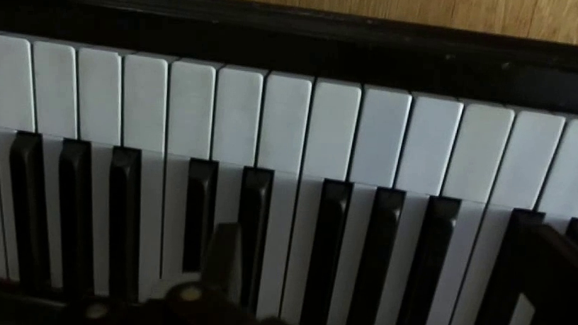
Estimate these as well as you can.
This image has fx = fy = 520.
Q1. Distance of the piano keys near (x=287, y=123) from camera < 40 centimetres?
A1. Yes.

Q2. From the camera's point of view, which is nearer: the spot at pixel (x=419, y=120) or the spot at pixel (x=288, y=311)?
A2. spot at pixel (x=419, y=120)

Q3. So how far is the spot at pixel (x=18, y=114) from the piano keys near (x=287, y=123) (centimeters)? Just the number.
A3. 14.0

Q4. How far from the camera would you say the spot at pixel (x=445, y=6) is (centimeters)? Just the number.
A4. 92.7

Q5. Find the distance between the spot at pixel (x=18, y=114) and the camera. (in centimeters) Just the number.
A5. 26.8

Q6. Depth to the spot at pixel (x=390, y=112), please. (in centimeters) Just the number.
A6. 24.9

Q7. How far away from the viewer does the spot at pixel (x=299, y=162) sit (centimeters)? Just the number.
A7. 26.1

Q8. depth from camera for the spot at pixel (x=435, y=202)
(in centimeters) Just the number.
A8. 26.0

